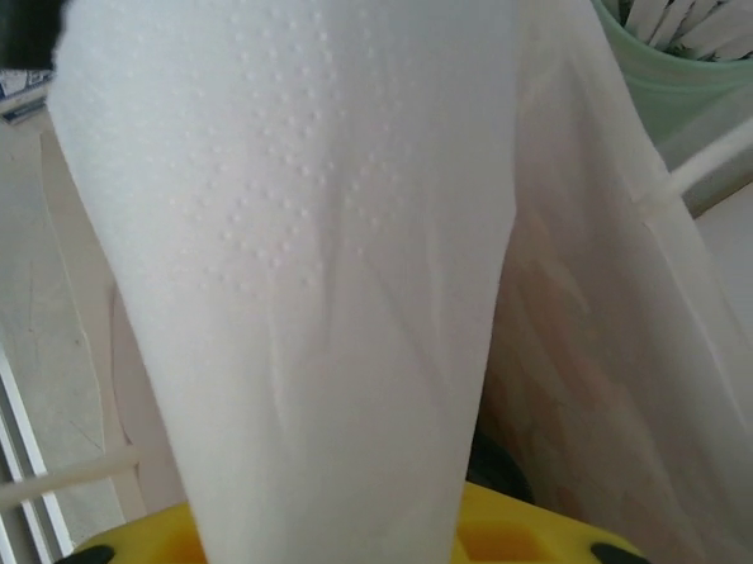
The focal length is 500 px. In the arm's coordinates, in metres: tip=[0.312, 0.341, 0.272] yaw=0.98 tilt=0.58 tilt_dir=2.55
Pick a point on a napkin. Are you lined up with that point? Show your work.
Napkin: at (297, 252)
Going straight down, the gripper lands at: (349, 493)
Offset right in the image ≈ -0.005 m
Offset up in the image ≈ 0.035 m
Image right, in the arm's axes = (cos(yaw), sin(yaw)) = (cos(0.98), sin(0.98)) = (0.557, 0.830)
Image up, in the arm's axes = (-sin(yaw), cos(yaw)) = (-0.830, 0.557)
Move = offset right · image right + offset up · image up = -0.005 · (0.557, 0.830) + 0.035 · (-0.830, 0.557) = (-0.032, 0.015) m
Goal = tip + move = (0.312, 0.341) + (-0.032, 0.015) = (0.280, 0.356) m
Length of the move = √((-0.032)² + 0.015²) = 0.035 m
Lined up (within 0.02 m)? 0.035 ≥ 0.02, so no
